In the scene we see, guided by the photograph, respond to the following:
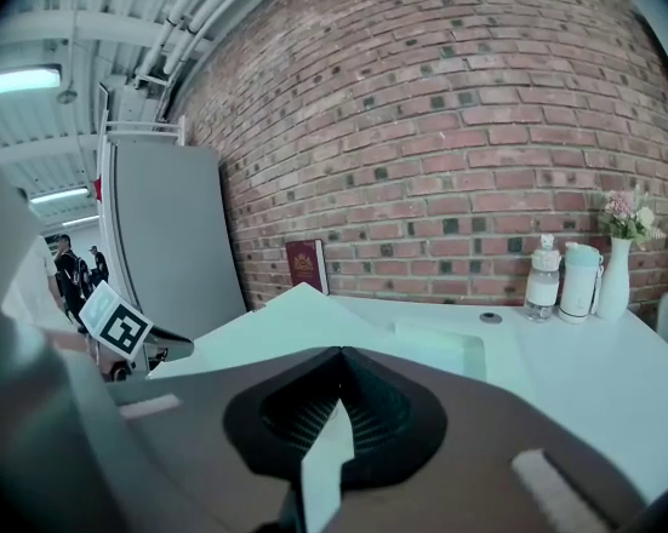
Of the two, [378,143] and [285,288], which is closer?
[378,143]

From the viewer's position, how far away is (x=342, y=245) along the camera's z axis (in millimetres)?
622

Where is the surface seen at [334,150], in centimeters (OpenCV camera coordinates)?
(-0.3, -37.7, 53.3)

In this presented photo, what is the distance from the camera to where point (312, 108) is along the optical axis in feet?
1.705

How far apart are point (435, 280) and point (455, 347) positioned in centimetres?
23.0

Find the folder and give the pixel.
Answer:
[302,314]

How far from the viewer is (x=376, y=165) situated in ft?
1.598

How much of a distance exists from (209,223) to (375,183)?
77.3 cm

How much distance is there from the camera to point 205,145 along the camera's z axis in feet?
3.027

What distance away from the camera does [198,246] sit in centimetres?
73.9

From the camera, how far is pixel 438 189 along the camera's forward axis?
422mm

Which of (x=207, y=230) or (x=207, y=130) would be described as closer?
(x=207, y=230)

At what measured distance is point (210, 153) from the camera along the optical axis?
0.726m

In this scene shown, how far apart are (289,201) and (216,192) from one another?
0.437m

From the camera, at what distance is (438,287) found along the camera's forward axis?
0.495m

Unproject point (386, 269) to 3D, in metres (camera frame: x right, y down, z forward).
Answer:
(0.165, 0.010, 0.565)

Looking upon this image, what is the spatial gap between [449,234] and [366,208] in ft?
0.828

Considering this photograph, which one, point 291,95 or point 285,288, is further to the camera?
point 285,288
